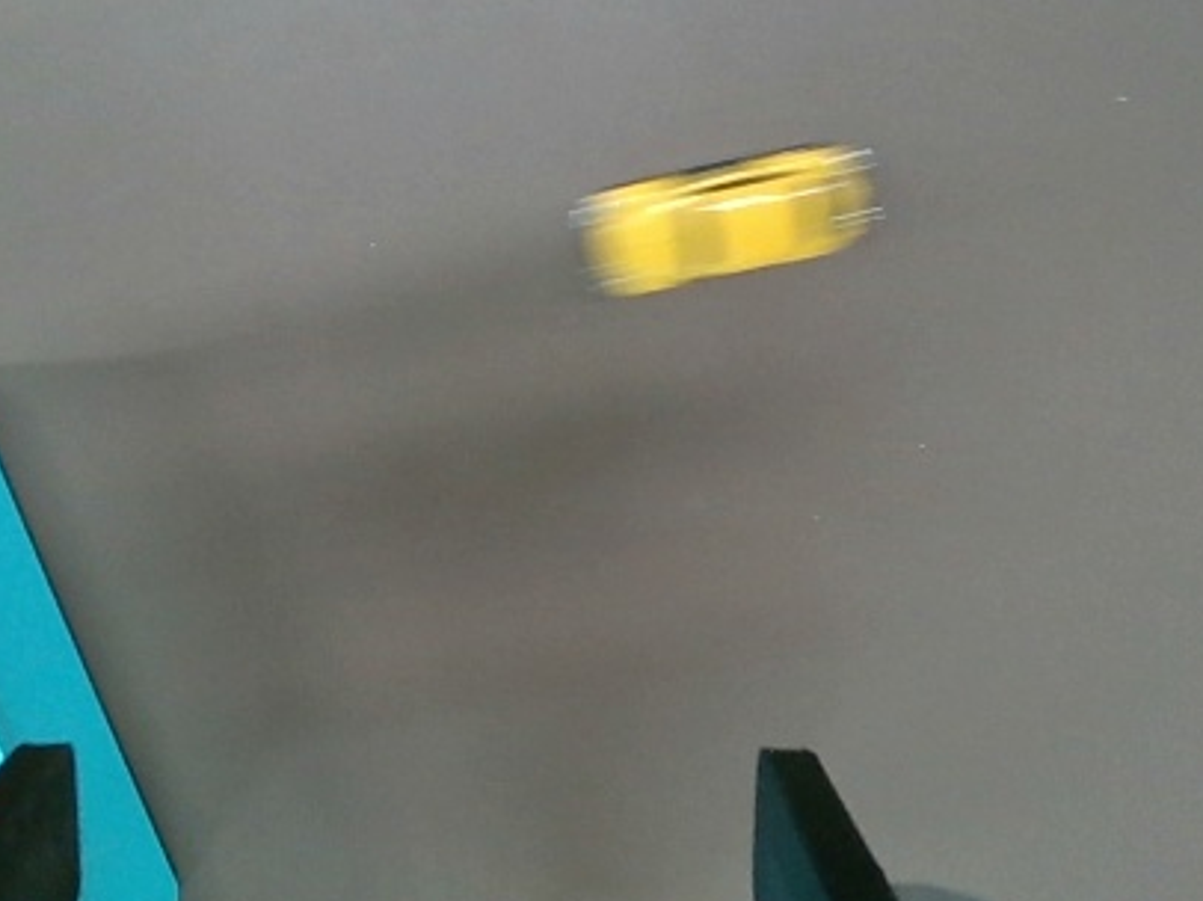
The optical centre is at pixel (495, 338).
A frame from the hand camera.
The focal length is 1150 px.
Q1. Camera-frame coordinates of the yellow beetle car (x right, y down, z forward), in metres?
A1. (0.097, -0.051, 0.497)

